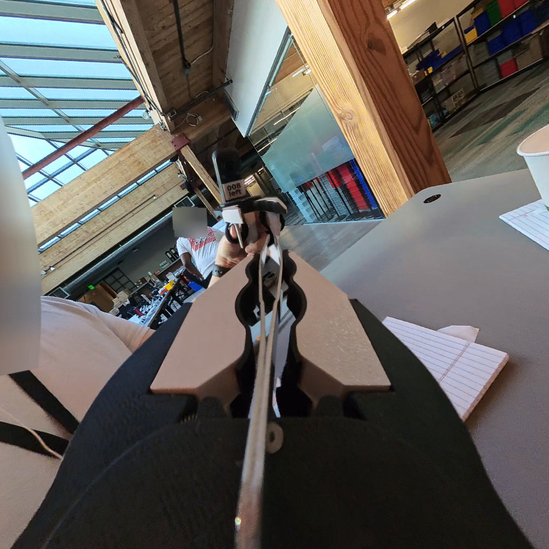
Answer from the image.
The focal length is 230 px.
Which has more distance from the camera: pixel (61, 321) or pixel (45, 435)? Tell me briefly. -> Pixel (61, 321) sits farther back.
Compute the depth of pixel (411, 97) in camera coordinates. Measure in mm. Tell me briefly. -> I'd say 719mm.
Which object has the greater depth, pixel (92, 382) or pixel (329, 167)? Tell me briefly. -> Pixel (329, 167) is farther.
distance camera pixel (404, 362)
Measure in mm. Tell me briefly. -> Maybe 70mm.
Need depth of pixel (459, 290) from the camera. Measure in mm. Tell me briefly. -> About 294mm from the camera.
